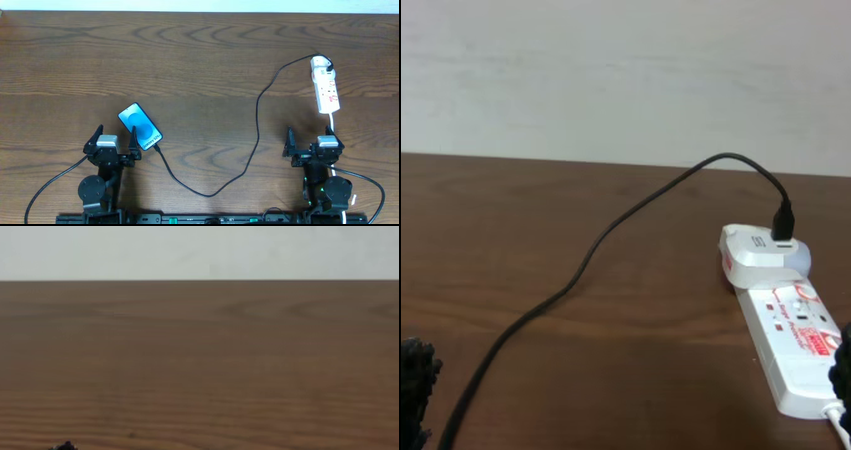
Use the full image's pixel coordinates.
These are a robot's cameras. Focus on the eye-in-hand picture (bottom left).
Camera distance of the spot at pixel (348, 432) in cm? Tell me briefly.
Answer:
It's roughly 33 cm from the lens.
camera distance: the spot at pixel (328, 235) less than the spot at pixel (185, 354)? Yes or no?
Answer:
no
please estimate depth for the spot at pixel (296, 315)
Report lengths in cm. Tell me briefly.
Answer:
Its depth is about 51 cm.
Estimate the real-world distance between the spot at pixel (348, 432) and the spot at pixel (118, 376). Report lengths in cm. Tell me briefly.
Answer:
Around 23 cm, point to point.
